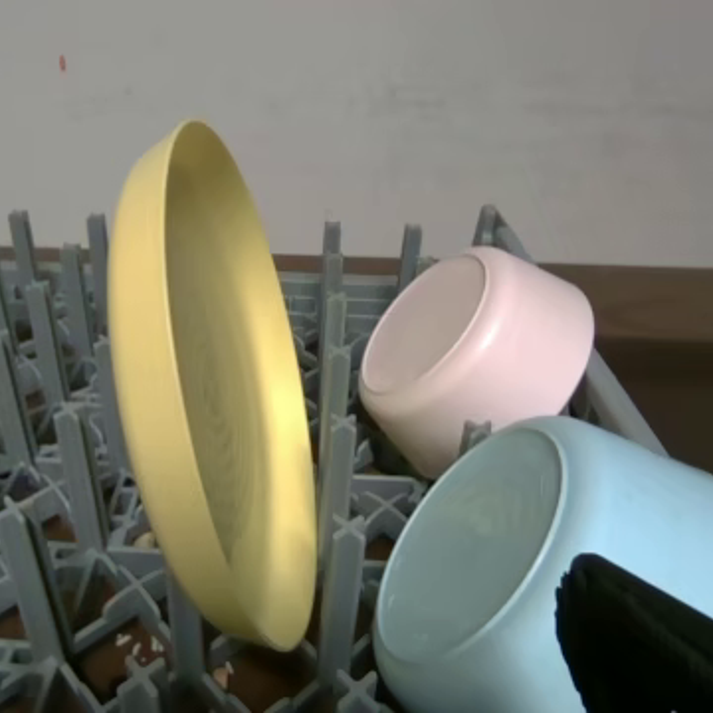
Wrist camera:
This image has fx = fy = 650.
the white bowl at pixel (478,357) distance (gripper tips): 19.7 cm
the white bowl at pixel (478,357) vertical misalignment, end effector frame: 4.6 cm down
